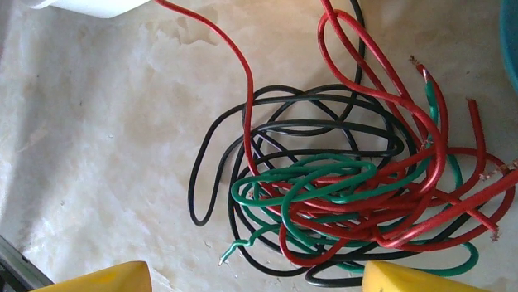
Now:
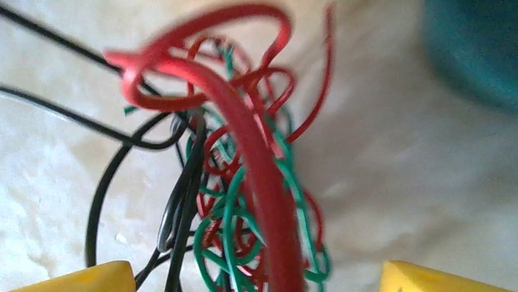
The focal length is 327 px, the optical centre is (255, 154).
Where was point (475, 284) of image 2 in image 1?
on the gripper
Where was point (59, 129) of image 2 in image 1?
[170, 164]
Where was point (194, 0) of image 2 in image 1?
[274, 46]
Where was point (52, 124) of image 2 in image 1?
[164, 159]
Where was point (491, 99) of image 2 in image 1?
out of view
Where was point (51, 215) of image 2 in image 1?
[168, 235]
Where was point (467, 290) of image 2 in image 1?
on the gripper
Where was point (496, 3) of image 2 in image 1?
out of view
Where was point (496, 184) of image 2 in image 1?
out of view
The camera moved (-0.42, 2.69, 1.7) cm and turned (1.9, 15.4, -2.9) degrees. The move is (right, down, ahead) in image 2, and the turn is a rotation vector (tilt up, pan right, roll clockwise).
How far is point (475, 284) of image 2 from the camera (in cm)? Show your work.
Same point in image 1: it moves with the camera, so can't triangulate
Depth by eye ≈ 7.5 cm
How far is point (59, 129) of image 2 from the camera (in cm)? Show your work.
Same point in image 1: (170, 164)
Lens distortion: small
With the camera's turn undone = (170, 164) rotated by (-1.9, -15.4, 2.9) degrees = (65, 170)
Disparity in y = 170 − 129 = 41 px
Pixels from centre = 170 − 154 = 16 px
Depth = (focal length × move down − pixels from centre × move ahead) ÷ disparity = (327 × 2.69 − 16 × 1.7) ÷ 41 = (879.63 − 27.2) ÷ 41 = 852.43 ÷ 41 = 20.8 cm
